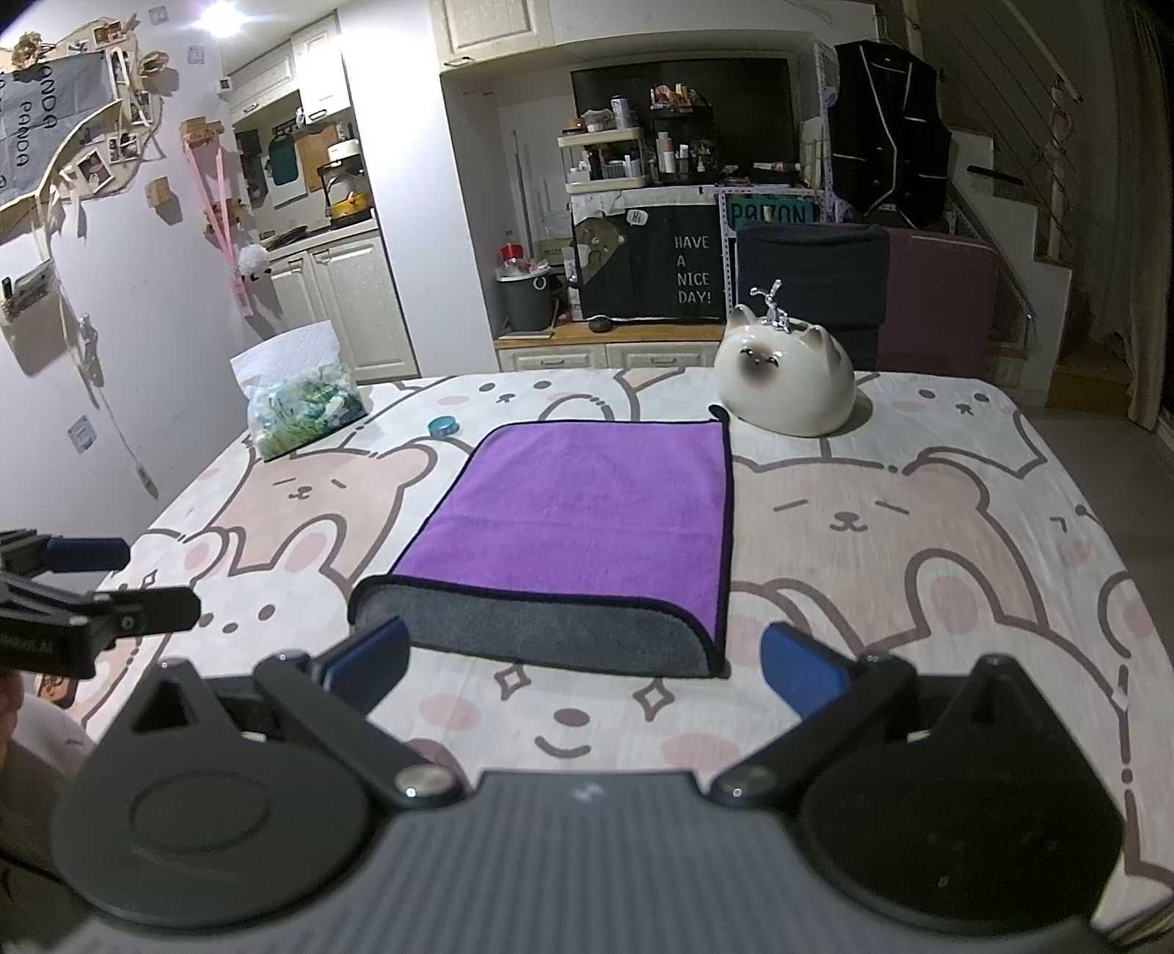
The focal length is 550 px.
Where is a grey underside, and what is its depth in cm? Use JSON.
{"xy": [629, 641], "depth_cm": 36.6}
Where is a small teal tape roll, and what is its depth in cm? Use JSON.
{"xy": [446, 425], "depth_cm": 69.2}
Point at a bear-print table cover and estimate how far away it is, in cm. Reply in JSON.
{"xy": [931, 531], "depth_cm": 42.7}
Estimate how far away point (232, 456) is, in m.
0.75
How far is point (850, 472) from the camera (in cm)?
51.2
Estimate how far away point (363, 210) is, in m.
2.13
